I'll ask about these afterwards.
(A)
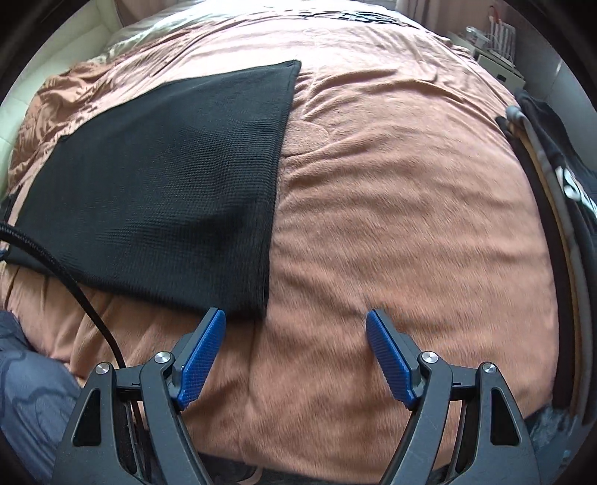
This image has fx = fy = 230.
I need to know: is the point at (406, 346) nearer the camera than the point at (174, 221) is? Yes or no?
Yes.
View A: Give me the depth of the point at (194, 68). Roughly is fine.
346 millimetres.
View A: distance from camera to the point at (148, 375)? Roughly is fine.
63 millimetres.
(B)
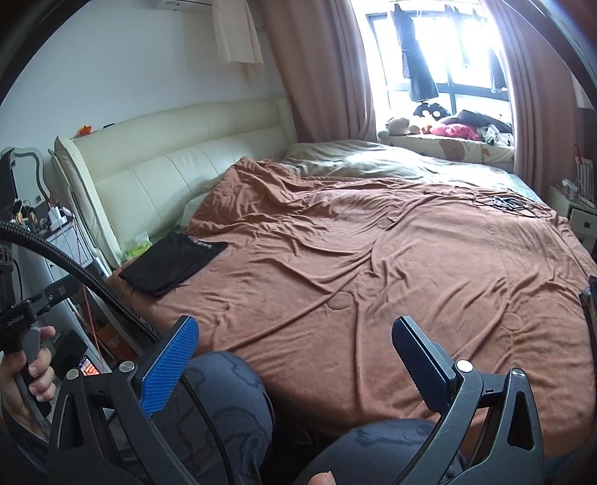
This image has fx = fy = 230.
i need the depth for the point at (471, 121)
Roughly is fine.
1222 millimetres.
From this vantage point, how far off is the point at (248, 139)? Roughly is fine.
1622 millimetres.
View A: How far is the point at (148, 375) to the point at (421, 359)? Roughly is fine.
99 millimetres.
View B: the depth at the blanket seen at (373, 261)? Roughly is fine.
523 millimetres.
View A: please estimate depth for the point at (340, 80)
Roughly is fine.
230 millimetres.
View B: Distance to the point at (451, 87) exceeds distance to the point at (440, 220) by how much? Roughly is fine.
778 millimetres.
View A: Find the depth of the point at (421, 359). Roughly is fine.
73 millimetres.
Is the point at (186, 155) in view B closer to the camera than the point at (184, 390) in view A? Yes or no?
No.
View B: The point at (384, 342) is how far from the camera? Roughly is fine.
337 millimetres.
